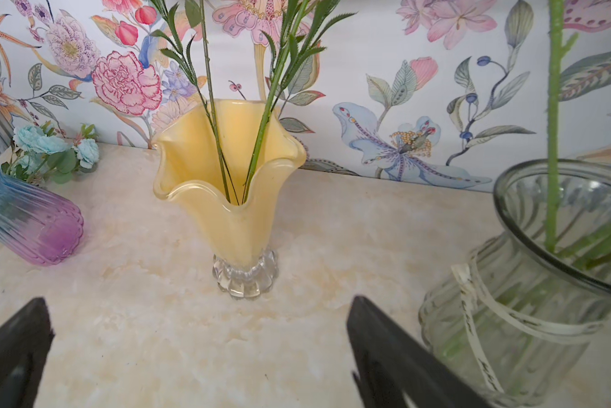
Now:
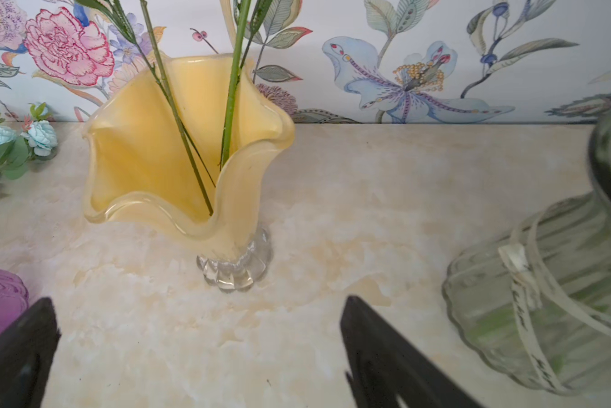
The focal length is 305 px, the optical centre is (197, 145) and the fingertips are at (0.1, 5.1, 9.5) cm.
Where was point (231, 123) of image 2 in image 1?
[259, 150]
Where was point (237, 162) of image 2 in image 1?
[265, 170]
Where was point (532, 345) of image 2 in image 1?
[477, 349]
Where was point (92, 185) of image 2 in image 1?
[161, 175]
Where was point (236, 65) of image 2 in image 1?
[267, 109]
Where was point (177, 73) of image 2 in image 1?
[222, 110]
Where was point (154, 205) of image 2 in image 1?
[207, 189]
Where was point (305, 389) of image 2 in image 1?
[297, 385]
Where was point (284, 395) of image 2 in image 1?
[278, 388]
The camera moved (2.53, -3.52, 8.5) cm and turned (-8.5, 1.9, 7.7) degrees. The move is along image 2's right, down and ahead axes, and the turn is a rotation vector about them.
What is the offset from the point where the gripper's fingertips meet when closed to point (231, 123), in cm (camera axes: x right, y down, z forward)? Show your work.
In image 1: (259, 150)
Lens distortion: small, but non-square pixels can throw off triangulation
Depth by eye ≈ 24.6 cm
Right of the camera = (x - centre x) * depth / focal length = (231 - 197) * 24.6 / 305 = 2.7 cm
Down from the camera = (y - centre y) * depth / focal length = (123 - 145) * 24.6 / 305 = -1.8 cm
From the fingertips = (right, down, depth) - fingertips = (2.7, -1.8, 24.6) - (0.1, 5.1, 9.5) = (2.6, -6.9, 15.1) cm
Between the fingers? no
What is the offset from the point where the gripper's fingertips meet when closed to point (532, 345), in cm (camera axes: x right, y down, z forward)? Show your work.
In image 1: (477, 349)
Lens distortion: small
Without the rotation = (477, 349) rotated by (8.5, -1.9, -7.7) degrees = (459, 251)
Shift in y = 251 - 345 = -94 px
Pixels from centre = 251 - 145 = 106 px
Depth = (focal length * move down - pixels from centre * move ahead) / shift = (305 * (-3.52) - 106 * 8.5) / (-94) = (-1073.6 - 901) / (-94) = -1974.6 / (-94) = 21.0 cm
Right of the camera ≈ 23.0 cm
Down from the camera ≈ 12.9 cm
From the fingertips = (right, down, depth) - fingertips = (23.0, 12.9, 21.0) - (0.1, 5.1, 9.5) = (22.9, 7.8, 11.5) cm
Between the fingers? no
